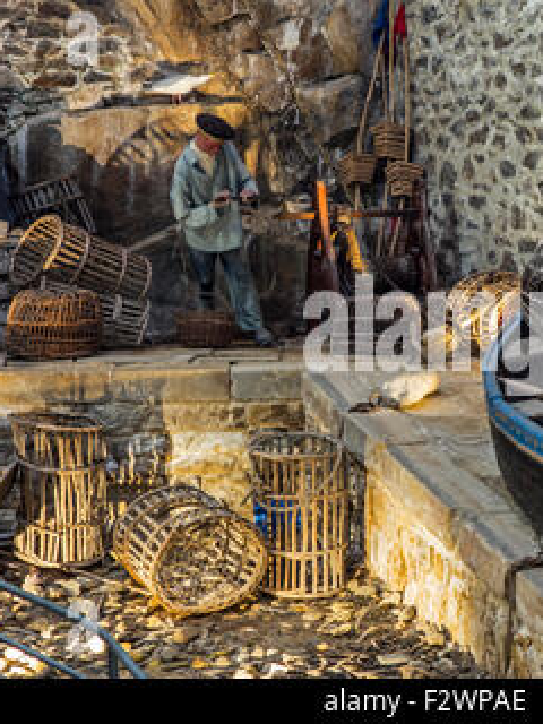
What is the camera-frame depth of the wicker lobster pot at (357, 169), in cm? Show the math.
Edges: (338, 169), (376, 169)
True size parallel to the image plane ≈ 35.6 cm
Apparent size = 376 - 338 = 38 px
Focal length ≈ 1040 px
Distance from the camera = focal length * true size / apparent size = 1040 * 35.6 / 38 = 974.3 cm
